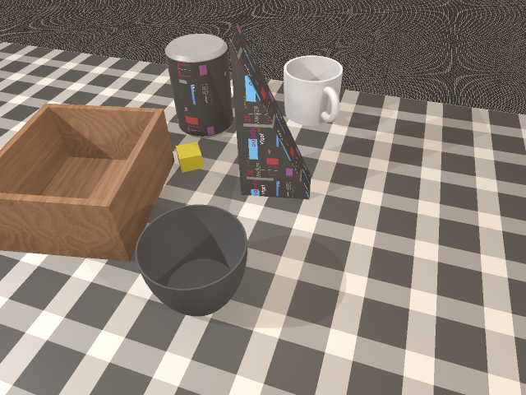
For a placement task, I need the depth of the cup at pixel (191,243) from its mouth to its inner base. 5.7 cm
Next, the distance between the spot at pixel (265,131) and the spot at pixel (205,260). 13.5 cm
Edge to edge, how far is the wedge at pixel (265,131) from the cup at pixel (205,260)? 8.3 cm
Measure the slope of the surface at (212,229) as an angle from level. 79 degrees
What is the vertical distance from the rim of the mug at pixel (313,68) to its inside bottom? 6.2 cm
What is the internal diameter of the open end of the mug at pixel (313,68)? 7.0 cm
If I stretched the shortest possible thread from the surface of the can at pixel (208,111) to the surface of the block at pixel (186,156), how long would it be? 3.2 cm
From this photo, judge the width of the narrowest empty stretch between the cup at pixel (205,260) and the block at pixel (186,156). 12.7 cm
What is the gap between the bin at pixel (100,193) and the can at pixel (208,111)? 5.0 cm
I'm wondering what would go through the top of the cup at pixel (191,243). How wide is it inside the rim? 8.5 cm
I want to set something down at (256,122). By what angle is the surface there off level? 90 degrees
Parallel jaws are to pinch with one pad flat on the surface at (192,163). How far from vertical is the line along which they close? 90 degrees
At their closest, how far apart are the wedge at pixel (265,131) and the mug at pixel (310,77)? 8.7 cm
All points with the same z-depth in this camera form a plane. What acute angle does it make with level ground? 47 degrees
